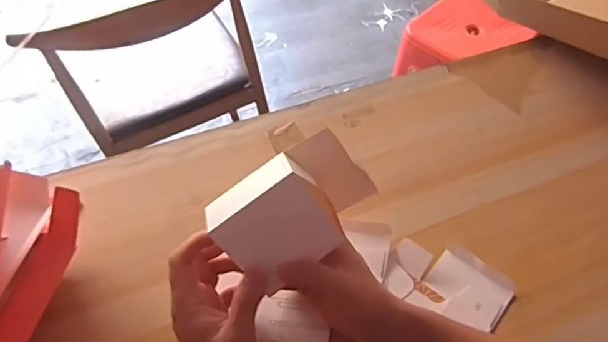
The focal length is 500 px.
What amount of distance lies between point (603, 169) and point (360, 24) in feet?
5.23

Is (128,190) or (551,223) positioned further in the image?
(128,190)

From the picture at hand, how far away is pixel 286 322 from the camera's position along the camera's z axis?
513mm

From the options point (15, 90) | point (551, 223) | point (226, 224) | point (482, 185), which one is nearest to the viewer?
point (226, 224)

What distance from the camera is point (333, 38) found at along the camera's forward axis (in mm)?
1989

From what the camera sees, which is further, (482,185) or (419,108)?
(419,108)

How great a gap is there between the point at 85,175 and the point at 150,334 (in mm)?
201

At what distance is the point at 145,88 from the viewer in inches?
50.03

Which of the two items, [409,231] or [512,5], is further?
[512,5]

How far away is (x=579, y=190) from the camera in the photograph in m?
0.54

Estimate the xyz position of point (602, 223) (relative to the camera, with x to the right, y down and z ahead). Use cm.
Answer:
(33.2, 5.9, 51.6)

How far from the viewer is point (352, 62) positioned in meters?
1.82

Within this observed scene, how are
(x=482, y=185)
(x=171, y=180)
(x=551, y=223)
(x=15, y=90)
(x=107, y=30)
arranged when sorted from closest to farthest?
(x=551, y=223) < (x=482, y=185) < (x=171, y=180) < (x=107, y=30) < (x=15, y=90)

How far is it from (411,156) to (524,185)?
14.4 centimetres

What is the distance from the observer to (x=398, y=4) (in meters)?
2.11

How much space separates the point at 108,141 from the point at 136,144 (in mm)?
56

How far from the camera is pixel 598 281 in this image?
48.3cm

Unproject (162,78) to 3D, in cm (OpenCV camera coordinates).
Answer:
(-34.3, -23.1, 129.9)

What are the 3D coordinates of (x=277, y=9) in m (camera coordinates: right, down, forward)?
(-0.105, -0.699, 2.171)

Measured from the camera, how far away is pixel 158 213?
24.29 inches

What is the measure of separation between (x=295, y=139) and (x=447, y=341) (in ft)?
1.09

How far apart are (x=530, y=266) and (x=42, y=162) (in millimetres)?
1631

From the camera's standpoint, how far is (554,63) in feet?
2.27
